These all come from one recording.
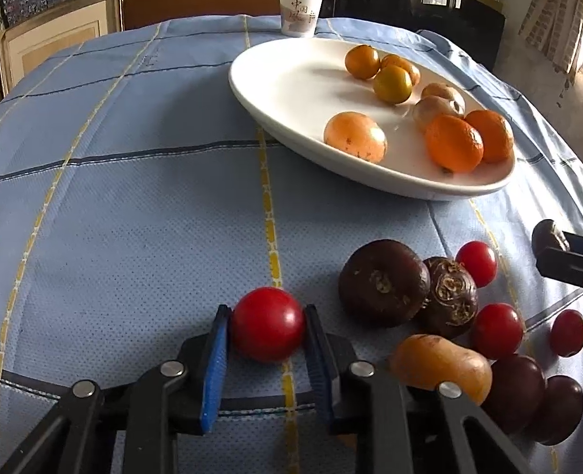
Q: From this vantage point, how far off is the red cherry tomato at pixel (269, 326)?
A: The red cherry tomato at pixel (269, 326) appears at a camera distance of 10.2 cm.
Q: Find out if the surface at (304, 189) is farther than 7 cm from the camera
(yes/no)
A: Yes.
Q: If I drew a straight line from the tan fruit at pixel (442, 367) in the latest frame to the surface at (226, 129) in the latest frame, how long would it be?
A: From the tan fruit at pixel (442, 367) in the latest frame to the surface at (226, 129) in the latest frame it is 20.5 cm.
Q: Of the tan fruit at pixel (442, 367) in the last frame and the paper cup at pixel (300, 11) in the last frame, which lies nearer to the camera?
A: Between the paper cup at pixel (300, 11) in the last frame and the tan fruit at pixel (442, 367) in the last frame, the nearer to the camera turns out to be the tan fruit.
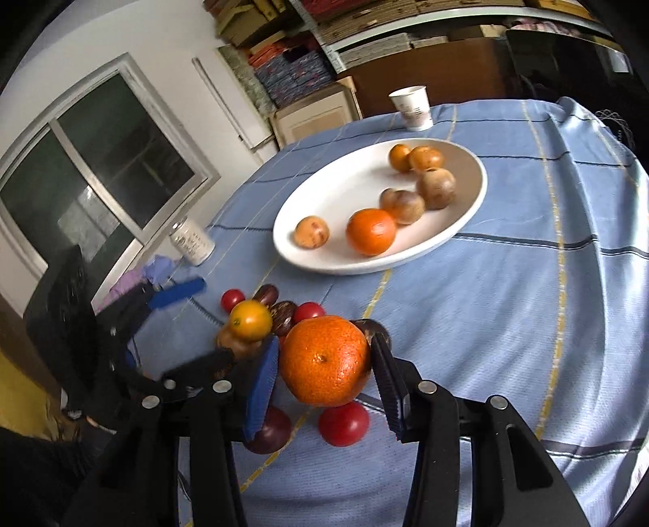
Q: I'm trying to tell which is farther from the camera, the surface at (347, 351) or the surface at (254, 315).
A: Looking at the surface at (347, 351) and the surface at (254, 315), the one further back is the surface at (254, 315).
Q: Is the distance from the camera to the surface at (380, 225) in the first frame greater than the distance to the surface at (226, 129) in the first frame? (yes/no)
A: No.
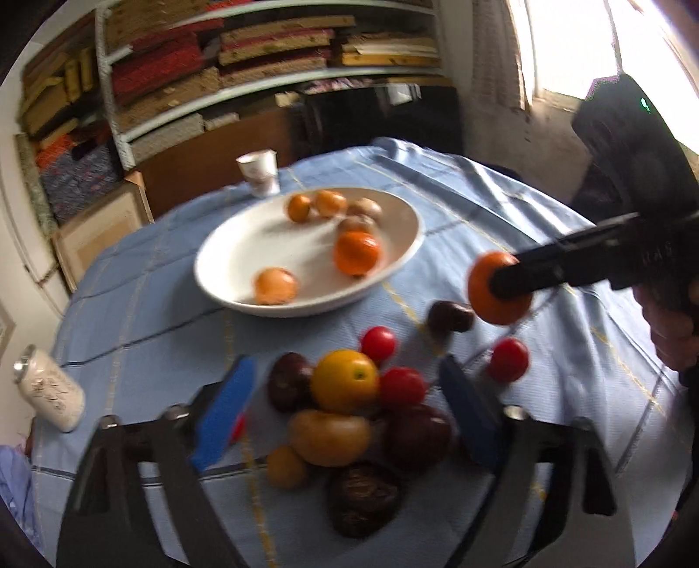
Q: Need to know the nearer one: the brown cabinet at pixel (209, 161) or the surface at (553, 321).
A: In the comparison between the brown cabinet at pixel (209, 161) and the surface at (553, 321), the closer to the camera is the surface at (553, 321).
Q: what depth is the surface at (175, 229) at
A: In this image, the depth of the surface at (175, 229) is roughly 46.7 cm.
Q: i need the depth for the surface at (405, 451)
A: The camera sees the surface at (405, 451) at a depth of 12.0 cm.
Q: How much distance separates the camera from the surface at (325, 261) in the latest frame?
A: The surface at (325, 261) in the latest frame has a depth from the camera of 29.1 cm.
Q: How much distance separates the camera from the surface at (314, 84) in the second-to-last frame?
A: In camera coordinates, the surface at (314, 84) in the second-to-last frame has a depth of 122.4 cm.
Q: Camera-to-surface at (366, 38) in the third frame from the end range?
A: From the lens, the surface at (366, 38) in the third frame from the end is about 43.6 cm away.
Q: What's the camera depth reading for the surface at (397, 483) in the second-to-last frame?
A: The surface at (397, 483) in the second-to-last frame sits 11.0 cm from the camera.
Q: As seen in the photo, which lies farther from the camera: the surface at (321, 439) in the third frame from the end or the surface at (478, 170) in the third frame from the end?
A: Comparing the surface at (478, 170) in the third frame from the end and the surface at (321, 439) in the third frame from the end, the more distant object is the surface at (478, 170) in the third frame from the end.
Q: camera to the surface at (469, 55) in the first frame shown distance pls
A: In camera coordinates, the surface at (469, 55) in the first frame shown has a depth of 109.3 cm.
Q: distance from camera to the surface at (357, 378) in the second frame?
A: The camera depth at the surface at (357, 378) in the second frame is 10.5 cm.
